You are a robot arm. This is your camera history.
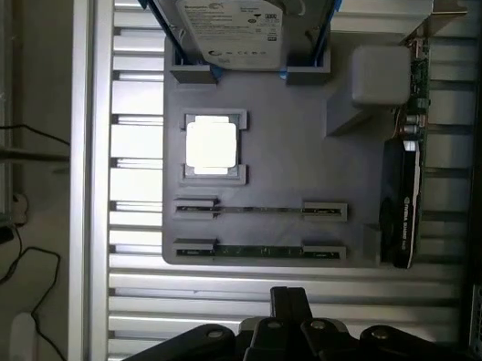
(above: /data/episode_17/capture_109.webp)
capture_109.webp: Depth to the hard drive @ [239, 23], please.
0.225 meters
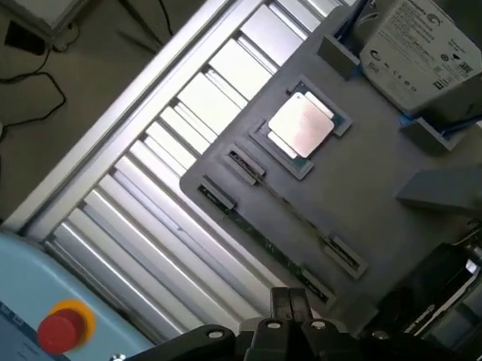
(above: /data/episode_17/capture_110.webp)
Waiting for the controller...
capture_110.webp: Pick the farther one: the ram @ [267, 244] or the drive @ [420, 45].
the ram
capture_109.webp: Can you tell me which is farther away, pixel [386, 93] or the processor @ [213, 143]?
the processor @ [213, 143]
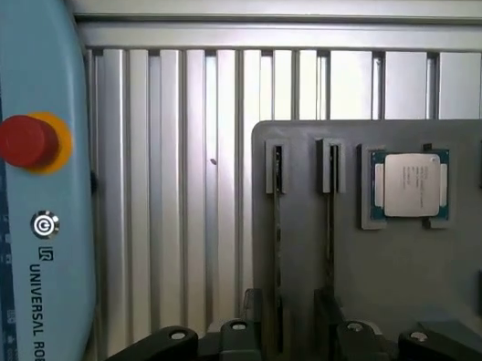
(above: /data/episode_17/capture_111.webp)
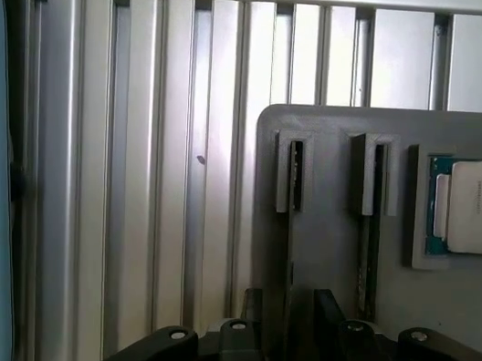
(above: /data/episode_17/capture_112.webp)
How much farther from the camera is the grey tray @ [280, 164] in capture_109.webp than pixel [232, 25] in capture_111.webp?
0.054 meters
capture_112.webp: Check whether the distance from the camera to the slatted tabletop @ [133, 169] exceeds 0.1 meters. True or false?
true
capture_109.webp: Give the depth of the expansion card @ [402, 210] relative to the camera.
0.238 meters
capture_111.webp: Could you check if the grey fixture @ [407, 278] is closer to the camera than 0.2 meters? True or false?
false
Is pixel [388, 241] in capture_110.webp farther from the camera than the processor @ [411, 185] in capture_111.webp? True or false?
true
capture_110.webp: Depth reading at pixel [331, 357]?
0.086 meters
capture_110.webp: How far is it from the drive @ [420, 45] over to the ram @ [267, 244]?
0.181 meters
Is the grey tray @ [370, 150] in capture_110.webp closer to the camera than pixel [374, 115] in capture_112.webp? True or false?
false
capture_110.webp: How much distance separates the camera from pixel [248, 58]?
0.309 meters
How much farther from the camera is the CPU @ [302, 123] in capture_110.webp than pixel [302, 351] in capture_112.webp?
0.112 meters
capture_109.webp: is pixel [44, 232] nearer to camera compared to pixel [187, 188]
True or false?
false
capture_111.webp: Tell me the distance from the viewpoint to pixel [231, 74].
0.258 meters
